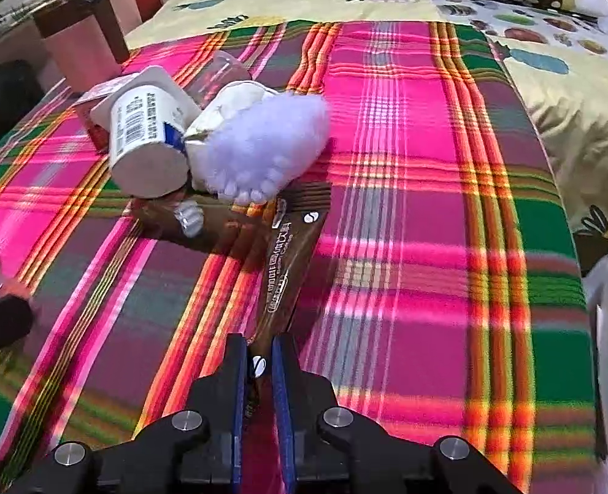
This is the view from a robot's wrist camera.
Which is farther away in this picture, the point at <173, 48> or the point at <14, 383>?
The point at <173, 48>
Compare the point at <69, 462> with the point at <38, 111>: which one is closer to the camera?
The point at <69, 462>
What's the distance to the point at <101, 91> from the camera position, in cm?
23.9 cm
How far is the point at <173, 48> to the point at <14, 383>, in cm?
42.6 cm
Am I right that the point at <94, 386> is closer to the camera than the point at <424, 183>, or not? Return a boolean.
True
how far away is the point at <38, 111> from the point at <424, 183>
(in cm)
48.3 cm
